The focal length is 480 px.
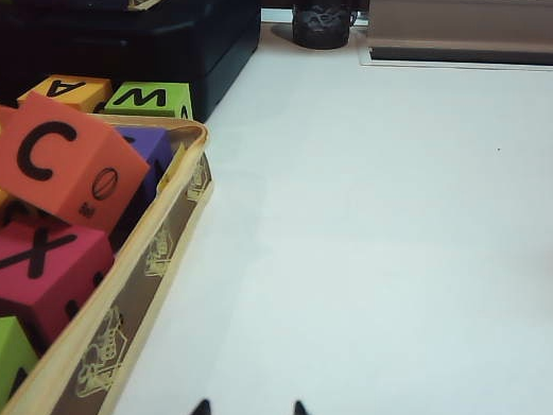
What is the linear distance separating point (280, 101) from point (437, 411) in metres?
0.347

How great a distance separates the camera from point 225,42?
1.564ft

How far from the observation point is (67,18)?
397 millimetres

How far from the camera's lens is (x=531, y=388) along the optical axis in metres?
0.224

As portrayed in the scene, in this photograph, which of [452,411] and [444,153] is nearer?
[452,411]

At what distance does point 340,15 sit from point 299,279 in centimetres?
43.1

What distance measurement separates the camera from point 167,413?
219mm

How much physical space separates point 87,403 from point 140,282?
0.065m

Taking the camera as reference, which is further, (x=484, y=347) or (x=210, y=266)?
(x=210, y=266)

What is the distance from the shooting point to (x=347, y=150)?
41.1 centimetres

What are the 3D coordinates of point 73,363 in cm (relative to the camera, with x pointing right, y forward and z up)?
(-7.7, 18.5, -5.9)

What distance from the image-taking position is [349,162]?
395 millimetres

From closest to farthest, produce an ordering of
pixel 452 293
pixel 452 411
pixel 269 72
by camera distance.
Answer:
pixel 452 411, pixel 452 293, pixel 269 72

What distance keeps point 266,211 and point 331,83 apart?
24.3 centimetres

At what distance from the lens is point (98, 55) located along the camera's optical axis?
39.7 cm

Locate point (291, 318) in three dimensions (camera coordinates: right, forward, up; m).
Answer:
(0.008, 0.262, -0.061)

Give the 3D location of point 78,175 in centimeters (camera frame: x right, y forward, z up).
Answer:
(-9.4, 23.6, 1.5)

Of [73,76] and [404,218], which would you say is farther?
[73,76]

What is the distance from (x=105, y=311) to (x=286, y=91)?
13.97 inches

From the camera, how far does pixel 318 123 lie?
45.1 centimetres

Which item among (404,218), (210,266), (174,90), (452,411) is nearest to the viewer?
(452,411)

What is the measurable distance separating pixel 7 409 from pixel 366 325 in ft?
0.549

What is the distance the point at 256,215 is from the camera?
33.8 cm
